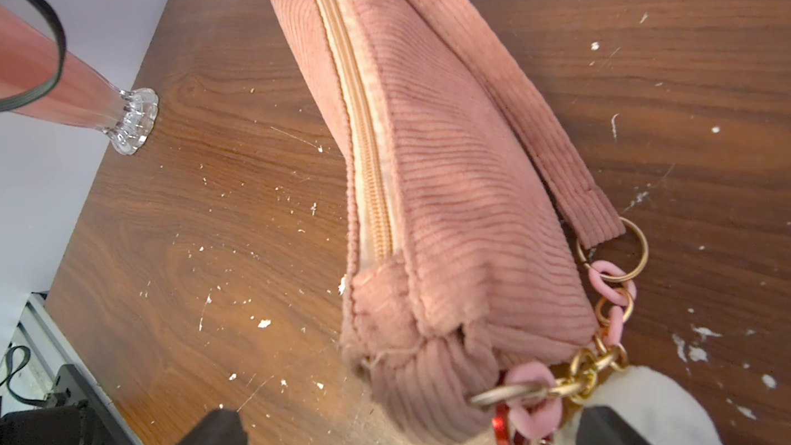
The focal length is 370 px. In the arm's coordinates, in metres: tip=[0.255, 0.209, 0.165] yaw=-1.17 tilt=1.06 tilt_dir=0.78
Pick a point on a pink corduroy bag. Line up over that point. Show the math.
Pink corduroy bag: pixel (491, 182)
Where the gripper would land: (535, 420)
Gap right in the image ≈ 0.020 m (measured in the arm's xy plane; from this camera angle, the point appears left of the landing spot)
Gap up in the image ≈ 0.075 m
Image right, in the arm's axes = (cos(yaw), sin(yaw)) = (cos(-1.17), sin(-1.17)) = (0.390, -0.921)
Image up, in the arm's axes = (-sin(yaw), cos(yaw)) = (0.921, 0.390)
Move = gap right × image right + gap up × image up = 0.020 × (0.390, -0.921) + 0.075 × (0.921, 0.390) = (0.077, 0.011) m
Goal = tip + move = (0.255, 0.209) + (0.077, 0.011) = (0.332, 0.220) m
Length of the move = √(0.077² + 0.011²) = 0.078 m
Lined up before the move (within 0.02 m)? 0.078 ≥ 0.02, so no
